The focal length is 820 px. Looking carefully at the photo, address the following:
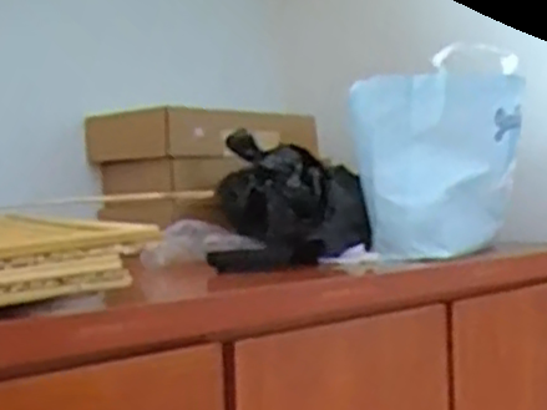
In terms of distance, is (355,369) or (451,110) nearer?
(355,369)

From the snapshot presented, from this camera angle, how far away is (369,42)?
226.2cm

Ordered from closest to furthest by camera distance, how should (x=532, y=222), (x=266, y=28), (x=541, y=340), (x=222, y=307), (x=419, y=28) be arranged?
(x=222, y=307)
(x=541, y=340)
(x=532, y=222)
(x=266, y=28)
(x=419, y=28)

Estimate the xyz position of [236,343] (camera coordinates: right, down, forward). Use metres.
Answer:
(-0.039, 0.144, 0.856)

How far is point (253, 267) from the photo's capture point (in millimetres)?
1103

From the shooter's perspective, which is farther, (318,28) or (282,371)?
(318,28)

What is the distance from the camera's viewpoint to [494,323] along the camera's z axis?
122.2cm

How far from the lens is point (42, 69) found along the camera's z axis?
1470 mm

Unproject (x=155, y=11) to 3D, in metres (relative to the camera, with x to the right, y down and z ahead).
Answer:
(-0.252, -0.411, 1.749)

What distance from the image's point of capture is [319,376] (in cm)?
94.3

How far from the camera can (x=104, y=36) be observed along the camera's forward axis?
5.301 ft

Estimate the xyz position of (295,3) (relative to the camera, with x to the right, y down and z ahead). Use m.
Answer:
(0.057, -0.513, 2.102)

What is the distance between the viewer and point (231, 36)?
199.0cm

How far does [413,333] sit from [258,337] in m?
0.252

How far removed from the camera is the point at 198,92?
1.946 meters

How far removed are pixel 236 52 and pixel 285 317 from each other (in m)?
1.228

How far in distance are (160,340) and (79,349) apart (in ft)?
0.314

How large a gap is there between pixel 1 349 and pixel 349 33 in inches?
67.93

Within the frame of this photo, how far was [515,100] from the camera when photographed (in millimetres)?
1218

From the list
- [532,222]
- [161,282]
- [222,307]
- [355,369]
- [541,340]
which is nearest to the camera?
[222,307]

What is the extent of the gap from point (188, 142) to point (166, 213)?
16.6 cm

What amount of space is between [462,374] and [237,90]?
111.9 centimetres

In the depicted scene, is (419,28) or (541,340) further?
(419,28)
